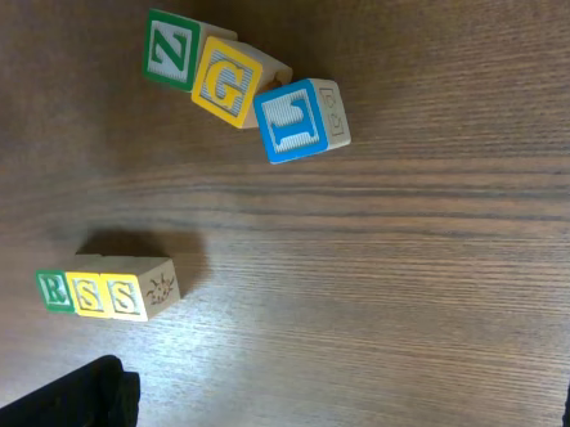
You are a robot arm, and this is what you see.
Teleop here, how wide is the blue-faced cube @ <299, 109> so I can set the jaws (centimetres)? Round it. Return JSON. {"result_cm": 4}
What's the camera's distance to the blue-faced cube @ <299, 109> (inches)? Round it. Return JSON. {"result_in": 7}
